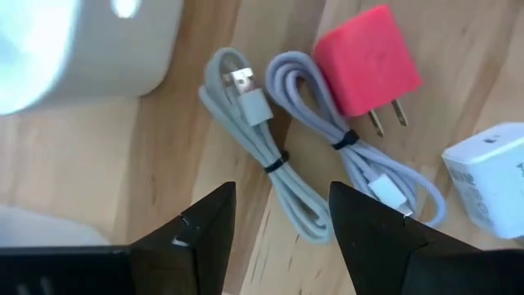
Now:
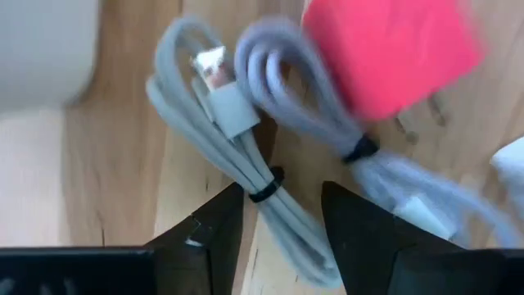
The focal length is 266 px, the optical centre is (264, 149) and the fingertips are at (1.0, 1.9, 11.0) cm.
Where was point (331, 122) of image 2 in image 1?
[328, 120]
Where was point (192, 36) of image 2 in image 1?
[230, 60]
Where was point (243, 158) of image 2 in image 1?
[260, 141]
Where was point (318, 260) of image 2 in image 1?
[314, 218]
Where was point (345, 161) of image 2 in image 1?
[335, 147]
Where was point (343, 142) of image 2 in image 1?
[334, 134]
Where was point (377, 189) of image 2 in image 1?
[358, 169]
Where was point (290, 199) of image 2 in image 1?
[293, 172]
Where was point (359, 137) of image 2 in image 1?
[346, 131]
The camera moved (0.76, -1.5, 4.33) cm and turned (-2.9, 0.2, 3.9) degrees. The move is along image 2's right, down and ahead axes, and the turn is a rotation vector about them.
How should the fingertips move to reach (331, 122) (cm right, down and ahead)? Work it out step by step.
In image 1: (328, 120)
Lens distortion: small
Corrected for the turn = (328, 120) rotated by (2.9, -0.2, -3.9) degrees = (325, 102)
Disparity in y = 102 - 122 = -20 px
Pixels from centre = 102 - 149 = -47 px
Depth = (focal length * move down - pixels from centre * move ahead) / disparity = (266 * (-1.5) - (-47) * 4.33) / (-20) = (-399 - (-203.51)) / (-20) = -195.49 / (-20) = 9.8 cm
Right of the camera = (x - centre x) * depth / focal length = (331 - 264) * 9.8 / 266 = 2.5 cm
Down from the camera = (y - centre y) * depth / focal length = (122 - 149) * 9.8 / 266 = -1.0 cm
Offset = (right, down, depth) - fingertips = (2.5, -1.0, 9.8) - (1.0, 1.9, 11.0) = (1.5, -2.9, -1.2) cm
Would the fingertips close on that exact spot? no
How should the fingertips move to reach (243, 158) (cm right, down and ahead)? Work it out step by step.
In image 1: (260, 141)
Lens distortion: small
Corrected for the turn = (260, 141) rotated by (2.9, -0.2, -3.9) degrees = (258, 128)
Disparity in y = 128 - 158 = -30 px
Pixels from centre = 128 - 149 = -21 px
Depth = (focal length * move down - pixels from centre * move ahead) / disparity = (266 * (-1.5) - (-21) * 4.33) / (-30) = (-399 - (-90.93)) / (-30) = -308.07 / (-30) = 10.3 cm
Right of the camera = (x - centre x) * depth / focal length = (243 - 264) * 10.3 / 266 = -0.8 cm
Down from the camera = (y - centre y) * depth / focal length = (158 - 149) * 10.3 / 266 = 0.3 cm
Offset = (right, down, depth) - fingertips = (-0.8, 0.3, 10.3) - (1.0, 1.9, 11.0) = (-1.8, -1.6, -0.7) cm
Would the fingertips close on that exact spot? maybe
